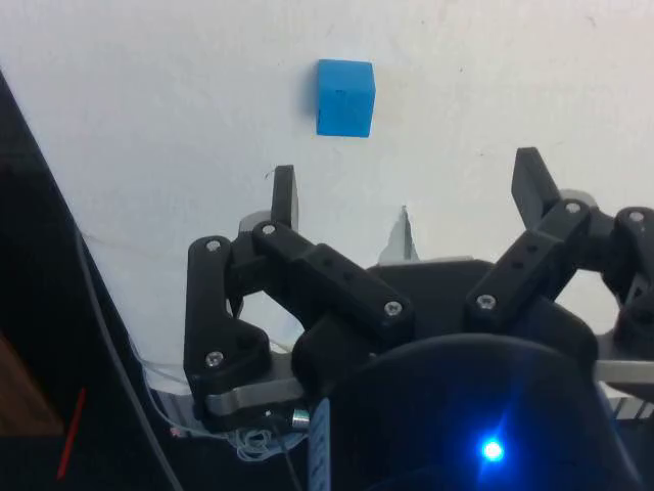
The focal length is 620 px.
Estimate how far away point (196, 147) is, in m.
0.64
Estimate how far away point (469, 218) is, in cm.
71.8
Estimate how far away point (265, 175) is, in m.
0.67
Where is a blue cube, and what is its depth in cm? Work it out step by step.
Position in the image: (345, 97)
Edge pixels: (345, 60), (345, 136)
Size in the image = 136 - 60 = 76 px
Actual size ~ 6.7 cm
Distance = focal length * actual size / size in the image = 620 * 6.7 / 76 = 54.7 cm
